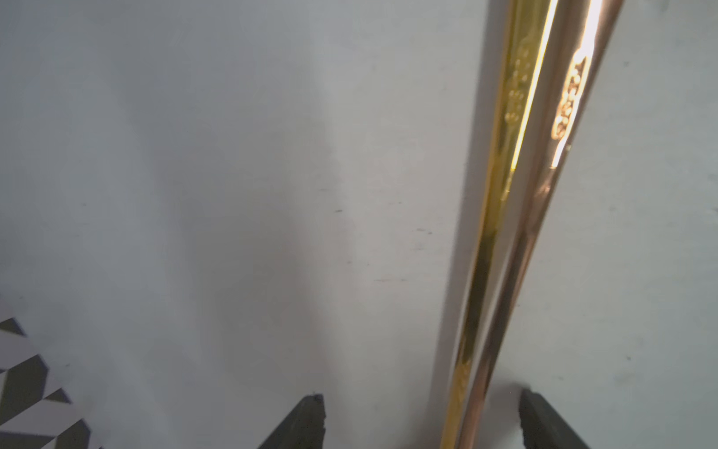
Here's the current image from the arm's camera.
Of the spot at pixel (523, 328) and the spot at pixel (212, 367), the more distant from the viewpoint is the spot at pixel (212, 367).
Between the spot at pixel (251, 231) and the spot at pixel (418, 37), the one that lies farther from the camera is the spot at pixel (251, 231).
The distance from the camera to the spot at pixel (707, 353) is 0.065 metres.
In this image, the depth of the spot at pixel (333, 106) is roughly 0.083 metres.
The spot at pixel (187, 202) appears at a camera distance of 0.118 metres.
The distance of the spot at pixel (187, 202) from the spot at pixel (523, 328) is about 0.122 metres.
